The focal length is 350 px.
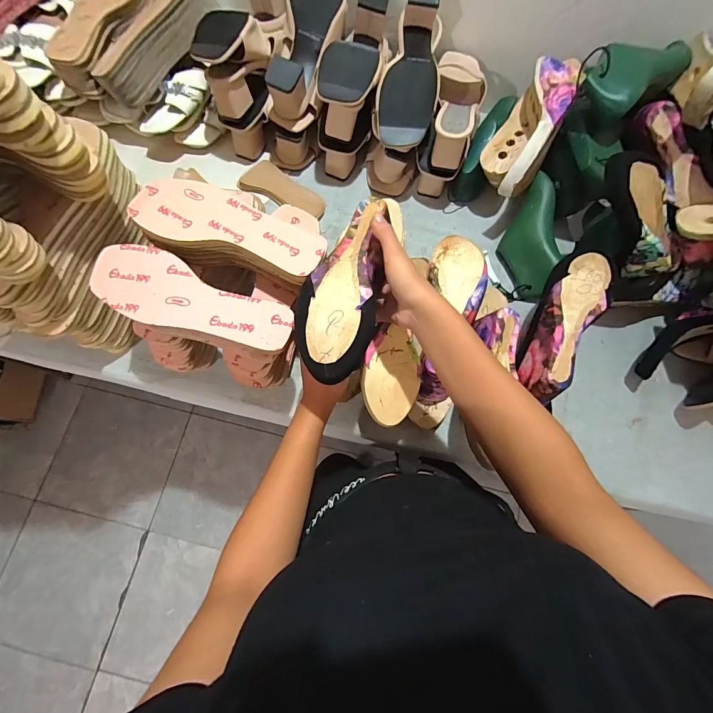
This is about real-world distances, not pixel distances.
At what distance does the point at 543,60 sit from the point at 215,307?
2.056ft

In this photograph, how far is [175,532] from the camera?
1193mm

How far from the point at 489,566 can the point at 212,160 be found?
2.508 ft

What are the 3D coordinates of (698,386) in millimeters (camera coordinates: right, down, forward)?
(546, 47, 563)

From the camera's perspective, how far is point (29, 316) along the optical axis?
1.407ft

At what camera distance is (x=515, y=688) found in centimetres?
14.5

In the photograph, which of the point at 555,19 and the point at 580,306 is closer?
the point at 580,306

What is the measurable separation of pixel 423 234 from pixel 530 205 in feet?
0.59

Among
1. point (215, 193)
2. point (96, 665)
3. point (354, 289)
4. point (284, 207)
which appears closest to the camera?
point (354, 289)

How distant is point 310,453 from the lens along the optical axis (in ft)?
1.32

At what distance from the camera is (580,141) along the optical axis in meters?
0.53

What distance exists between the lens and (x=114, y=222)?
47.3 centimetres

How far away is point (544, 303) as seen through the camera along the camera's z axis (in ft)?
1.62

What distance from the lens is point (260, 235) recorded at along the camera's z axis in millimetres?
424

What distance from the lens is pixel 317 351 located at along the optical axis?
341 mm

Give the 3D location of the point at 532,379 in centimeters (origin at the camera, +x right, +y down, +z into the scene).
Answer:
(24.1, 3.1, 48.4)

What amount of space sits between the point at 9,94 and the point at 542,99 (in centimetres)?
64.3

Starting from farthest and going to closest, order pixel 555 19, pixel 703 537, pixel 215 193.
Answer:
pixel 703 537 → pixel 555 19 → pixel 215 193

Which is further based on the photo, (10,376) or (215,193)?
(10,376)

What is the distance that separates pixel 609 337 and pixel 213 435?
120.2cm

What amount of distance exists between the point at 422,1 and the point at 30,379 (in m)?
1.53

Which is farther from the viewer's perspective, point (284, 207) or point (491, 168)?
point (491, 168)

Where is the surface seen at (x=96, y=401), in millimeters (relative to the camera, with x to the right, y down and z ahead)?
(-970, 167, 1320)
